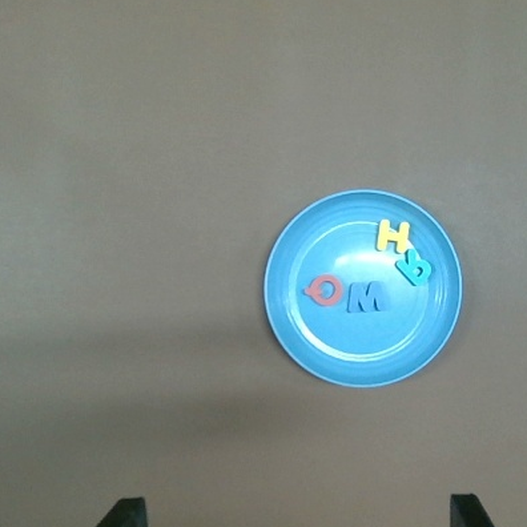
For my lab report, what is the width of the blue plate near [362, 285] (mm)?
~198 millimetres.
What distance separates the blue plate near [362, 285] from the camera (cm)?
~53.7 centimetres.
